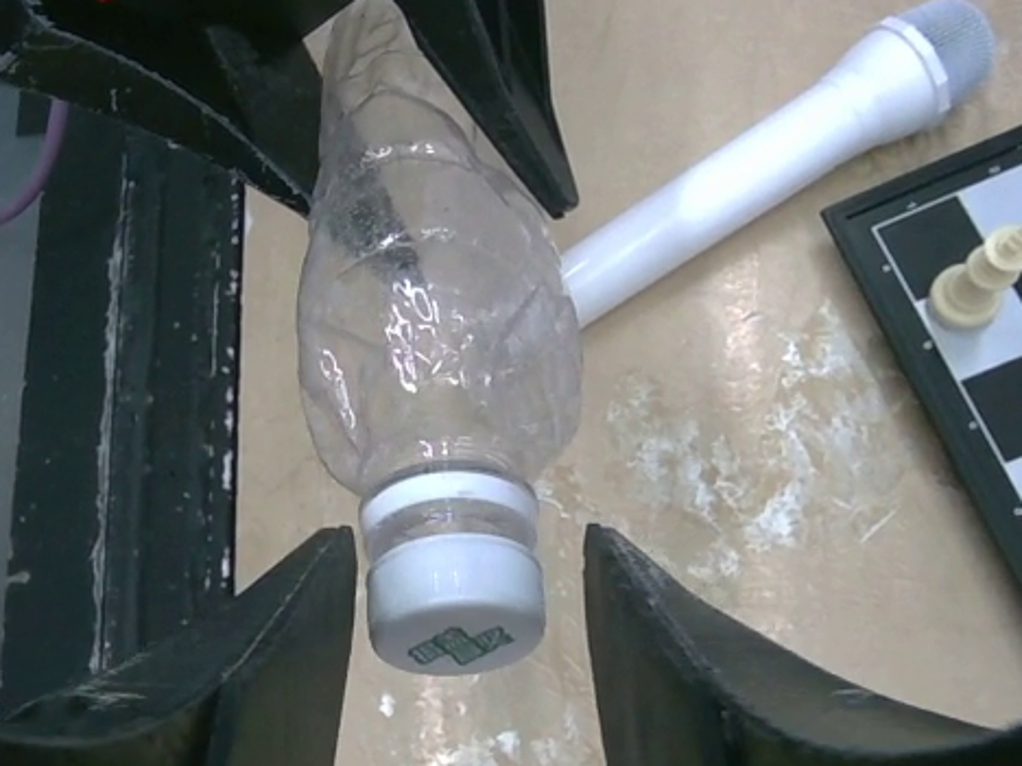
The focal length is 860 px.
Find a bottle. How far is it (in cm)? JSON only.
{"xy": [437, 310], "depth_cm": 15.4}
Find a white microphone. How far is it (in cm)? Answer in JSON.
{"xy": [922, 60], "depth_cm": 33.3}
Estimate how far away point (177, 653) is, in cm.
9.0
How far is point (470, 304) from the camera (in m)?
0.156
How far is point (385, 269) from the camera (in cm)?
15.9
